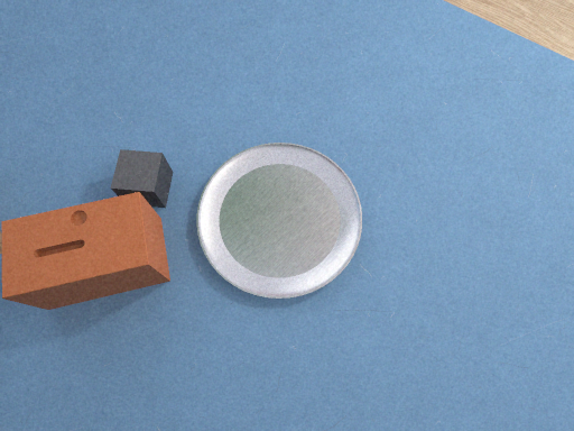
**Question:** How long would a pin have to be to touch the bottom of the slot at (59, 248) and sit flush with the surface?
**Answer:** 0.9 cm.

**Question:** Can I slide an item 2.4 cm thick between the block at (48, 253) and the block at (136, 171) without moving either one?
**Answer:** No.

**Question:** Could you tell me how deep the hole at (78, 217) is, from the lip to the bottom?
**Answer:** 0.5 cm.

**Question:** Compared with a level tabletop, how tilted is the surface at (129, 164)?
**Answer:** 0 deg.

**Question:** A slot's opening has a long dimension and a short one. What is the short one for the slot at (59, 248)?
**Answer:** 0.7 cm.

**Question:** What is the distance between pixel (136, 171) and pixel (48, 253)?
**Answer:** 10.4 cm.

